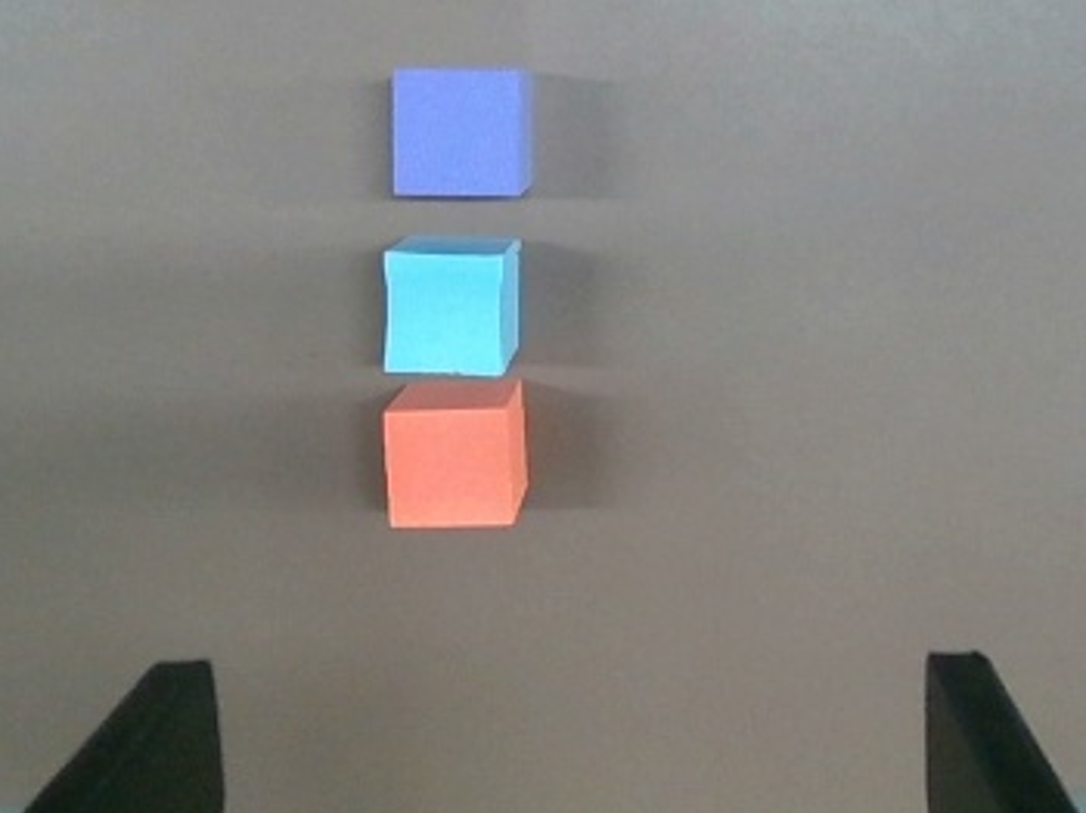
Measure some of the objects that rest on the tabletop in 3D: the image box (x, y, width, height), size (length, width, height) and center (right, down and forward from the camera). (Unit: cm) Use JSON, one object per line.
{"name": "orange cube", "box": [385, 379, 142, 149], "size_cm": [6.8, 6.8, 6.0], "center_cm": [-3.9, 1.8, 63.7]}

